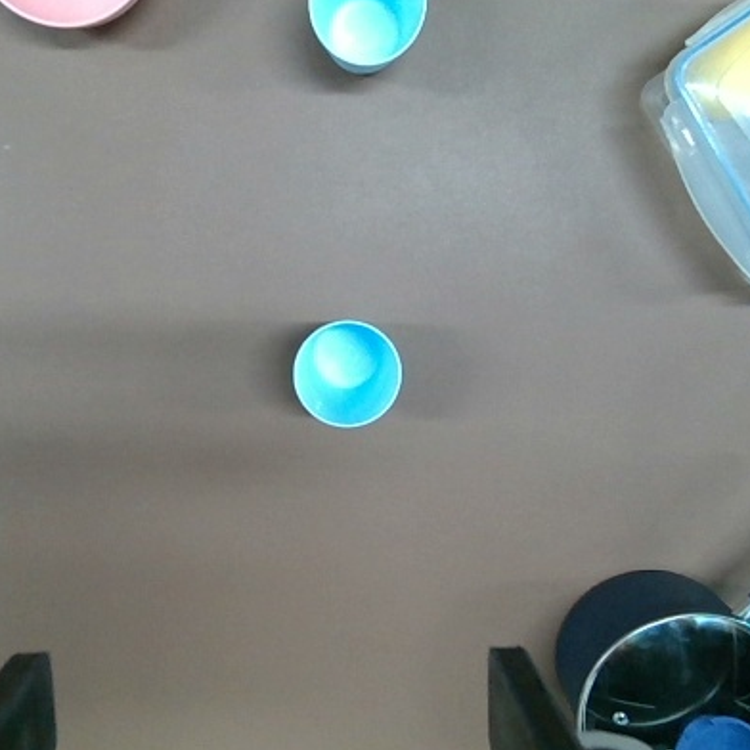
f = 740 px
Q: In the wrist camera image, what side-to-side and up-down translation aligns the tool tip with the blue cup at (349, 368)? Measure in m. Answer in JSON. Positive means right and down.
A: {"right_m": 0.037, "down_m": -0.026}
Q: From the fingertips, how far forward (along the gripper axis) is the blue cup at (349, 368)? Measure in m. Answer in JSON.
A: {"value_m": 0.443}
